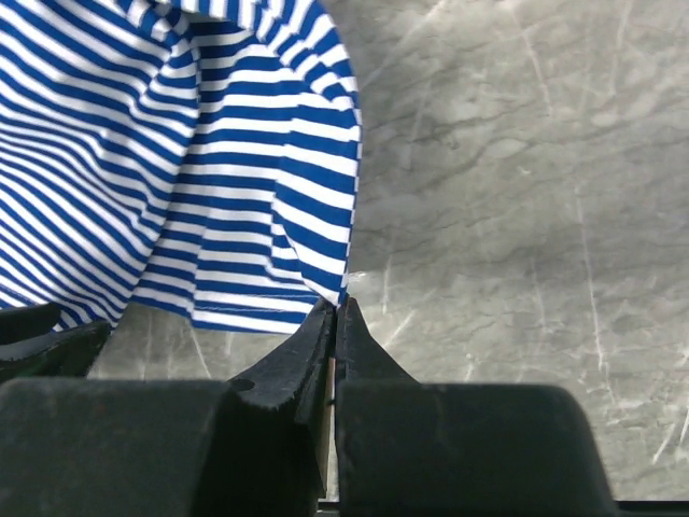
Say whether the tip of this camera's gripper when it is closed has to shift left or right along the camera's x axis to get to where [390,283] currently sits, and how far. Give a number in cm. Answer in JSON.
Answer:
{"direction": "right", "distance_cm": 2.4}

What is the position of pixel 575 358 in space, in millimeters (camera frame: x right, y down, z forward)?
(107, 49, 201)

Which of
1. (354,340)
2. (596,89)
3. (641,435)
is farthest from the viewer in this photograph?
(641,435)

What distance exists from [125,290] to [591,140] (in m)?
0.240

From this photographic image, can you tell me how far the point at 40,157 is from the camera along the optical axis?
8.37 inches

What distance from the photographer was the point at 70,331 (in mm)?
211

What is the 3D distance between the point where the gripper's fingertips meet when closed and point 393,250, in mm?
63

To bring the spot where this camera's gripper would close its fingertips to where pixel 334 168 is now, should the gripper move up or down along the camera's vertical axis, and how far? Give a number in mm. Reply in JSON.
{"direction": "up", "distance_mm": 54}

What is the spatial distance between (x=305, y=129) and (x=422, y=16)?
67mm

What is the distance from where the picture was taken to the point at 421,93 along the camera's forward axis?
0.597ft

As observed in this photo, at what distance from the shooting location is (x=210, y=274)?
214 mm

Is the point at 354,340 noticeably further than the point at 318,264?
No

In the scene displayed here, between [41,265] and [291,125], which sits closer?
[291,125]

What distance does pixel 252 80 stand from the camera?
182 mm

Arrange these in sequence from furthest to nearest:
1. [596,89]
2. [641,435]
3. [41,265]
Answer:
[41,265] > [641,435] > [596,89]

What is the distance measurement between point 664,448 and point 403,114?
0.674 ft

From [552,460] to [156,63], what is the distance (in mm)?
214

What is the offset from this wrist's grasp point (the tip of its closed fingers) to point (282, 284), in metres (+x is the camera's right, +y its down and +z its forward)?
(-0.029, -0.005, 0.056)

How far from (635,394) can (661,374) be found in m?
0.015

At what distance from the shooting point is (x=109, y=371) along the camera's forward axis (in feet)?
0.848

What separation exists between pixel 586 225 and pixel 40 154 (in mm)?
265

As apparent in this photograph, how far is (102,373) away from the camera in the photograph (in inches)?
10.23

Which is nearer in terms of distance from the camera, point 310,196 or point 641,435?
point 310,196

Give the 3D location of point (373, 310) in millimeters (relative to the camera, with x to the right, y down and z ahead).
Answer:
(10, 27, 214)

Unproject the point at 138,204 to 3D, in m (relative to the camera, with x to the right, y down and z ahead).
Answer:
(-0.107, -0.026, 0.210)

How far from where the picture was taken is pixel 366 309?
0.215 meters

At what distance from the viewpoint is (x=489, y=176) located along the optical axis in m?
0.186
